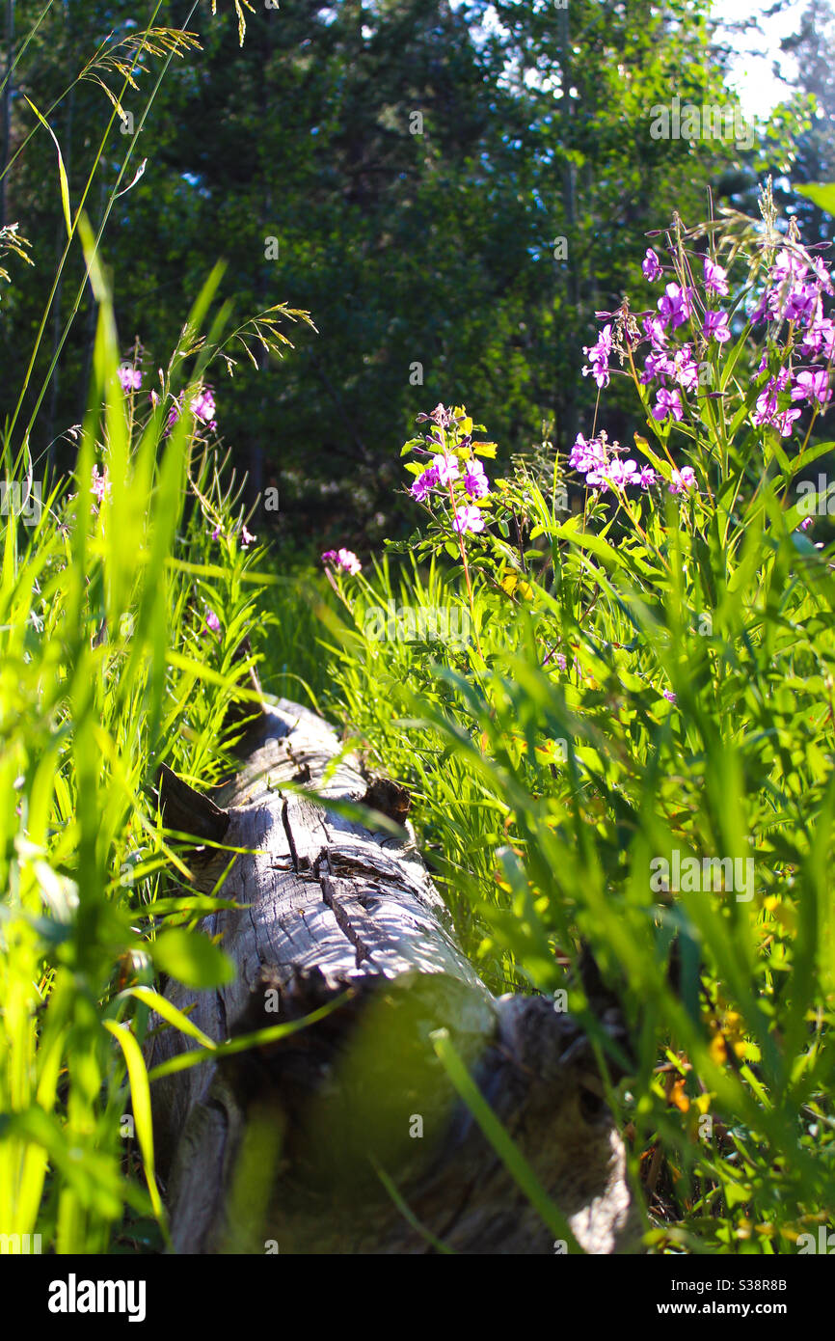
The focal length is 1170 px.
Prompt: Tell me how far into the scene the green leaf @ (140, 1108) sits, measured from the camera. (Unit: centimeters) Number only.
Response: 61.2

